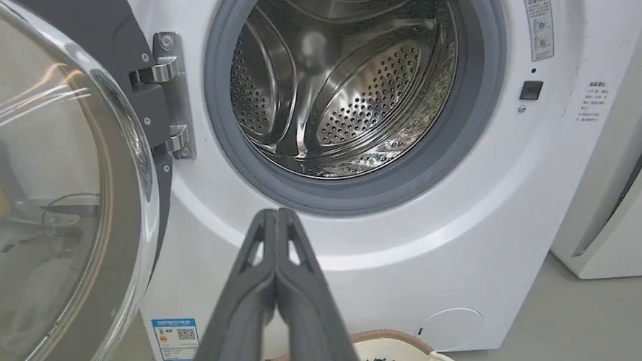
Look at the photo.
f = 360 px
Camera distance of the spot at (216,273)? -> Around 47.1 centimeters.
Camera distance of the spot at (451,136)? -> Around 45.6 centimeters.
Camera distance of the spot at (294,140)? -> Around 81.4 centimeters.
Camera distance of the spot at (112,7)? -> Around 26.3 centimeters.
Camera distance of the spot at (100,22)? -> Around 25.5 centimeters.
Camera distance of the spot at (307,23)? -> Around 70.1 centimeters.
